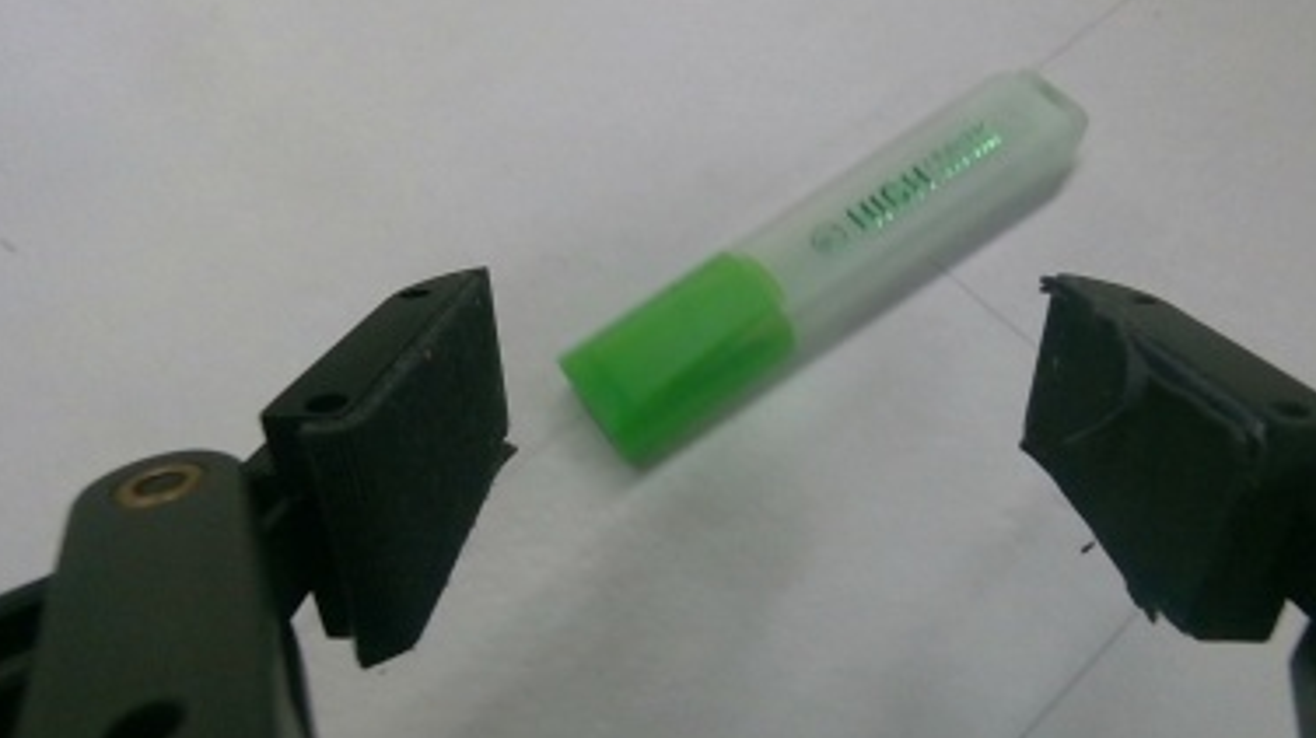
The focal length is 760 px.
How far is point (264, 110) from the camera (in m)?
0.190
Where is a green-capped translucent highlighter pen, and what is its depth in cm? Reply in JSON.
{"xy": [796, 278], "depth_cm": 14.4}
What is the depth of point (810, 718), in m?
0.124
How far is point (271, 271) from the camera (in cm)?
16.9
